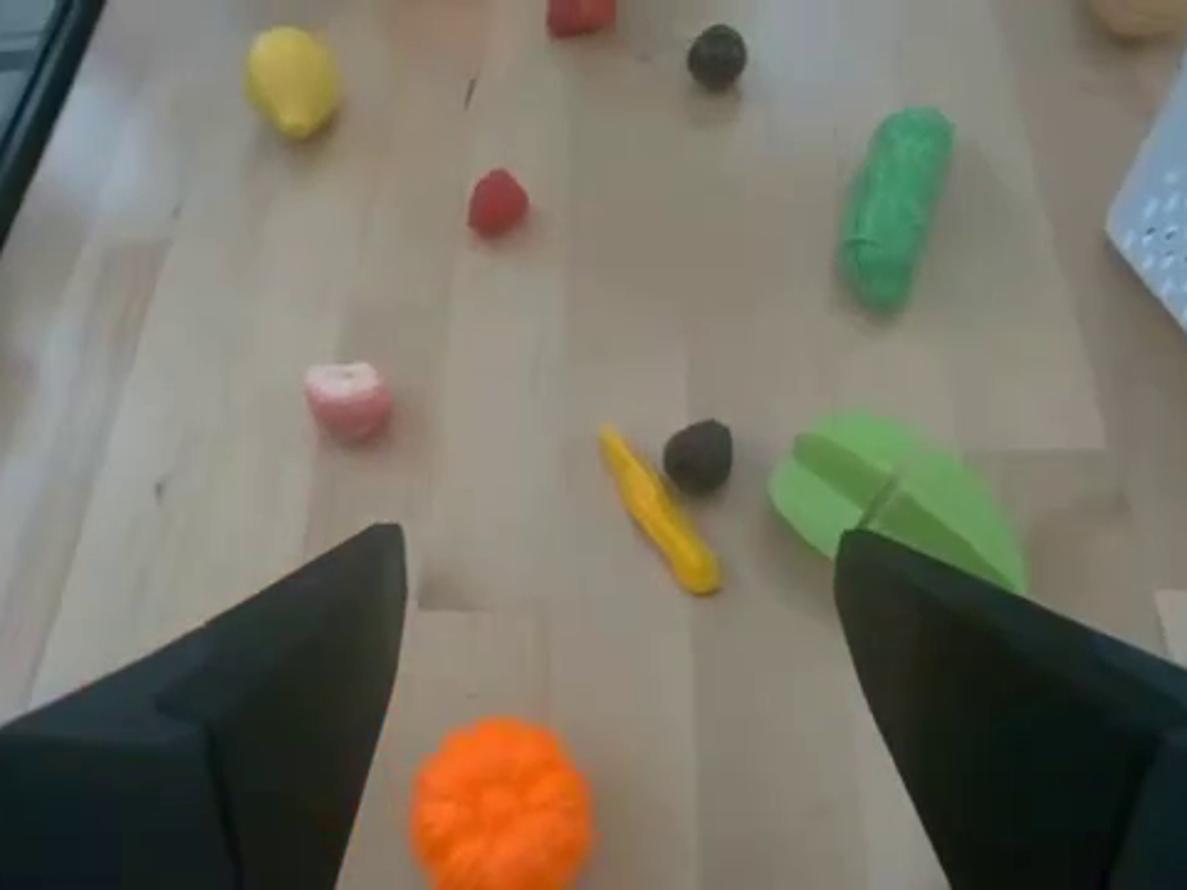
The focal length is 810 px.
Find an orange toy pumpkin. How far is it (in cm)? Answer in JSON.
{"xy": [503, 826], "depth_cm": 21.1}
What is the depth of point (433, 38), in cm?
40.7
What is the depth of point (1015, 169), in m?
0.32
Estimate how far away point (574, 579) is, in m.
0.28
